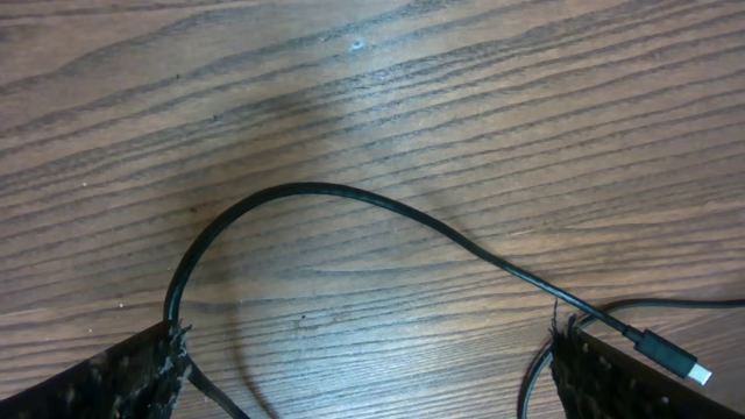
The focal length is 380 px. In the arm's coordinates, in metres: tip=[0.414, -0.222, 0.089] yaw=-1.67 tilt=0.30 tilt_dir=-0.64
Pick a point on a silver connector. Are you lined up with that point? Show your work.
Silver connector: pixel (700, 374)
Going straight down, the gripper lands at: (342, 240)
Error right in the picture ≈ 0.168 m
Error up in the picture ≈ -0.061 m
Picture right, in the arm's axes = (cos(yaw), sin(yaw)) = (cos(-1.67), sin(-1.67)) = (-0.099, -0.995)
Picture up, in the arm's axes = (-sin(yaw), cos(yaw)) = (0.995, -0.099)
Move = error right · picture right + error up · picture up = 0.168 · (-0.099, -0.995) + (-0.061) · (0.995, -0.099) = (-0.077, -0.161) m
Goal = tip + move = (0.414, -0.222) + (-0.077, -0.161) = (0.337, -0.383) m
Length of the move = √((-0.077)² + (-0.161)²) = 0.178 m
Lined up (within 0.02 m)? 0.178 ≥ 0.02, so no
